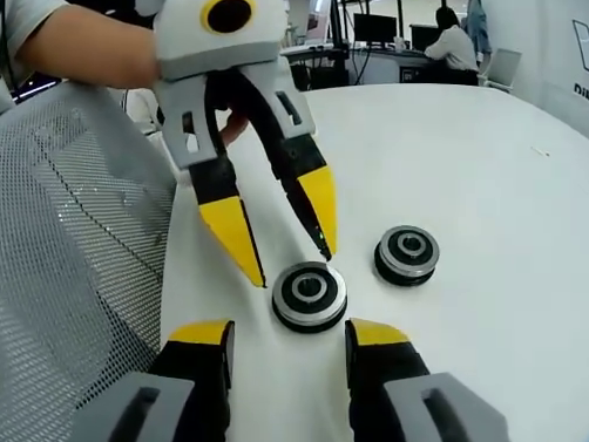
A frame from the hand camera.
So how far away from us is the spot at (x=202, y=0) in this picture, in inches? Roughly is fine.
3 in
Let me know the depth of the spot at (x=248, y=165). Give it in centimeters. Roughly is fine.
29 cm
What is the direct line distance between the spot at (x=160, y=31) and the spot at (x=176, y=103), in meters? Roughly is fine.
0.05 m
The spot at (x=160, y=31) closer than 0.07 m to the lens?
nope
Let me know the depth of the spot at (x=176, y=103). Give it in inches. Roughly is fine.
5 in
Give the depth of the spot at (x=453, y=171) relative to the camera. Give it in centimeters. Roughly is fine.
24 cm
